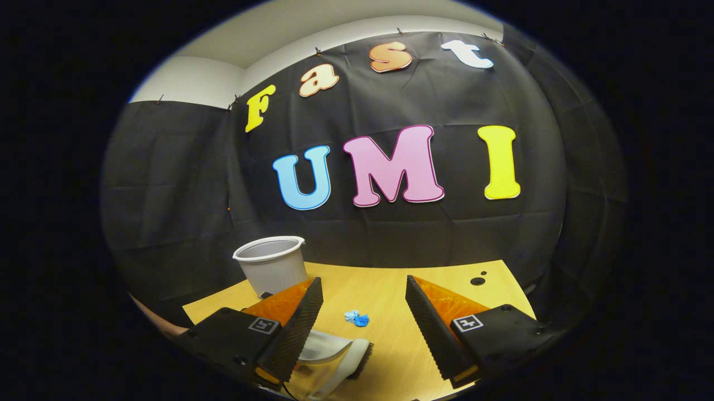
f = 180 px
(1) I'd like to know the distance between point column 330, row 82 and point column 493, row 160. (in inches)
Solution: Just about 30.2 inches.
(2) I want to know how far point column 275, row 283 is from the camera. (in inches)
Solution: 16.3 inches, roughly.
(3) Give me the depth of point column 289, row 94. (in inches)
Solution: Somewhere near 28.2 inches.
(4) What's the distance to point column 392, row 209 from the camera position, in inches?
Solution: Estimated at 24.8 inches.
